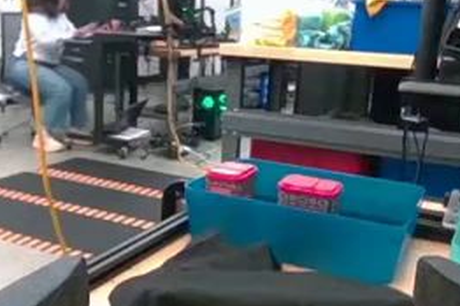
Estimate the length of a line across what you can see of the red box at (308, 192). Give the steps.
Physical size: about 6.5 cm
Endpoints: (280, 188), (339, 198)
Apparent size = sqrt((339 - 280)^2 + (198 - 188)^2) = 60 px
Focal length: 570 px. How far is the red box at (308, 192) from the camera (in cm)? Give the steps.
Depth = focal length * physical size / apparent size = 570 * 6.5 / 60 = 61.8 cm
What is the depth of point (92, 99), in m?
4.900
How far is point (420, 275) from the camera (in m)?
0.106
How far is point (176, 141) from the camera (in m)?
4.565
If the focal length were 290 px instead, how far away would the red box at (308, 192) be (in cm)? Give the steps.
Depth = focal length * physical size / apparent size = 290 * 6.5 / 60 = 31.4 cm
